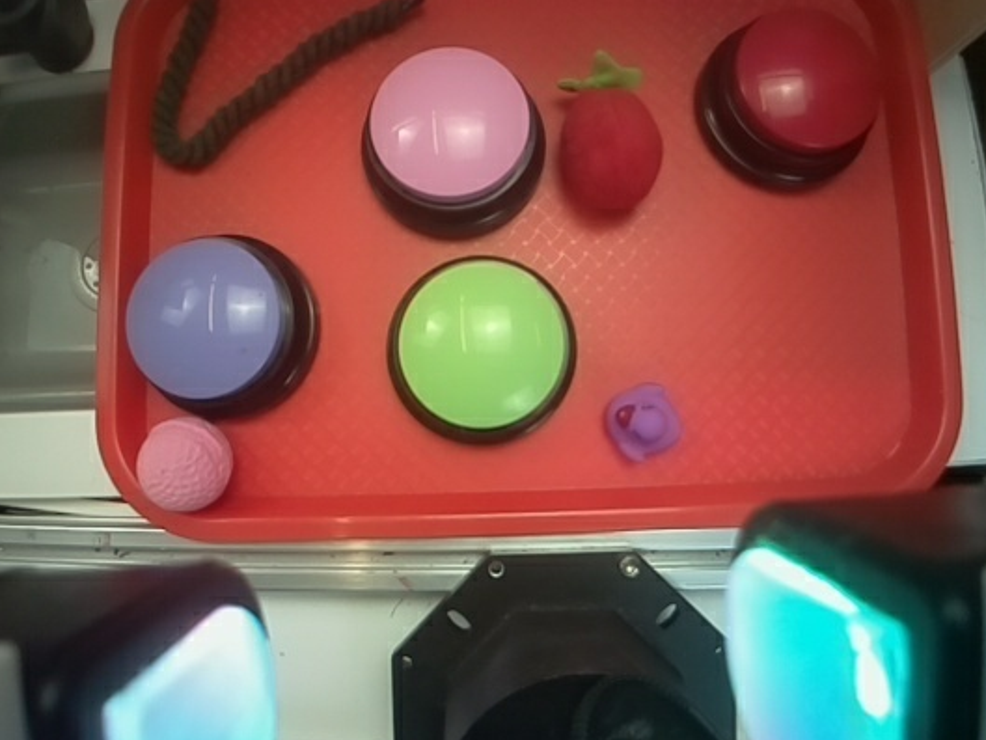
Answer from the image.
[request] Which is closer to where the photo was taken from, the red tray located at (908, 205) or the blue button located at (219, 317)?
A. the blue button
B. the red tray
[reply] A
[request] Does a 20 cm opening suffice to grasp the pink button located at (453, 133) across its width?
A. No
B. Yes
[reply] B
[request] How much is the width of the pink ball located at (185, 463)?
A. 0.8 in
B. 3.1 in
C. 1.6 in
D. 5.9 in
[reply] C
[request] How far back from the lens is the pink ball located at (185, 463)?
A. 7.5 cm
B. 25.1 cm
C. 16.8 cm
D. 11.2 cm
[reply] B
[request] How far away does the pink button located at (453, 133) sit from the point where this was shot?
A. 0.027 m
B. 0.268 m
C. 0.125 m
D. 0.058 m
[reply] B
